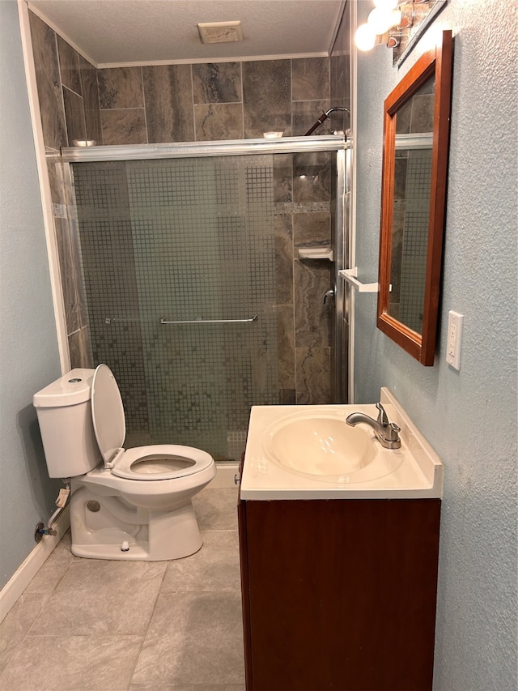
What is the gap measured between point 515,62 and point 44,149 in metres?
2.23

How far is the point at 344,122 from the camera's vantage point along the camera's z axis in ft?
8.30

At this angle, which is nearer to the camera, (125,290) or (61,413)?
(61,413)

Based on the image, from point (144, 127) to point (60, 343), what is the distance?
150cm

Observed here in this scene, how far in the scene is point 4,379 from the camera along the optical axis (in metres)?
2.00

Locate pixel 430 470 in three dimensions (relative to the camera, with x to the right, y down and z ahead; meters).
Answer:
(0.41, 0.30, 1.16)

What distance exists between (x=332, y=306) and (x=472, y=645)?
2.07 meters

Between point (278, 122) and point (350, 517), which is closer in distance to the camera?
point (350, 517)

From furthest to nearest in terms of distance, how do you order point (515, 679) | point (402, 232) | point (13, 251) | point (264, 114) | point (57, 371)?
point (264, 114) → point (57, 371) → point (13, 251) → point (402, 232) → point (515, 679)

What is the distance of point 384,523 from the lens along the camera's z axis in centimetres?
119

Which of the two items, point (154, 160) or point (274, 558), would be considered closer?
point (274, 558)

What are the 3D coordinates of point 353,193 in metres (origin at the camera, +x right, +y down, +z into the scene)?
(0.47, -0.76, 2.43)

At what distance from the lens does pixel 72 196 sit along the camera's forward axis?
2648 millimetres

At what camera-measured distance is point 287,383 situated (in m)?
2.97

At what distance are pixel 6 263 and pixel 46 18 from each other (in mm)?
1324

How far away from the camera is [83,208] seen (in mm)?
2674

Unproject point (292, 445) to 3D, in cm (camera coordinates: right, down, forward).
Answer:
(11, 33, 161)

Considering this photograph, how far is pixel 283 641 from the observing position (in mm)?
1256

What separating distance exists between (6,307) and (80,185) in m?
0.95

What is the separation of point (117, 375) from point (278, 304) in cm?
103

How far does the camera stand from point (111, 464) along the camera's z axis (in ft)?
7.42

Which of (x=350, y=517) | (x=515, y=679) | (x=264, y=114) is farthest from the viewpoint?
(x=264, y=114)

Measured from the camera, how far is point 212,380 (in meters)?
2.88
